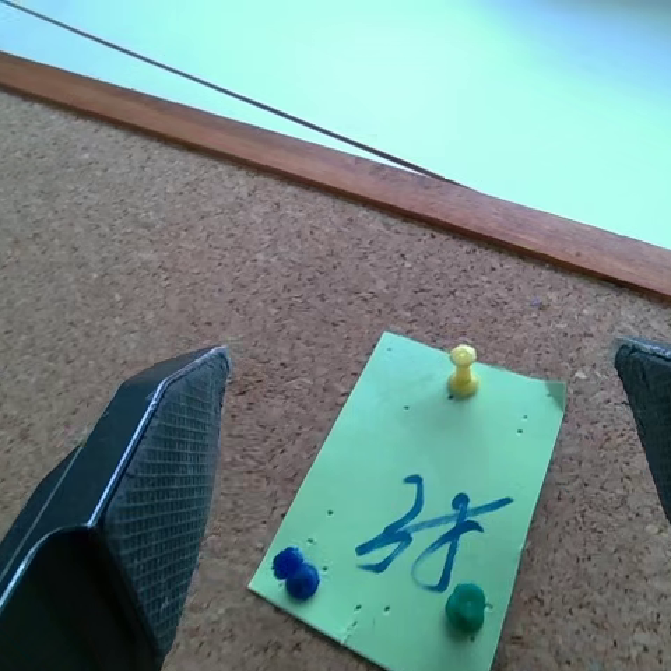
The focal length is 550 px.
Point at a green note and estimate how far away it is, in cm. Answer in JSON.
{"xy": [411, 531], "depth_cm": 12.3}
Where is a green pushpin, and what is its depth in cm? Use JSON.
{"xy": [466, 607], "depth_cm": 11.2}
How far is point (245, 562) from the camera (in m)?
0.12
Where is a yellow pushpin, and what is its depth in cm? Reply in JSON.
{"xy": [463, 369], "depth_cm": 13.9}
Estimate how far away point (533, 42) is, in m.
0.26
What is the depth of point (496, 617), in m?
0.11
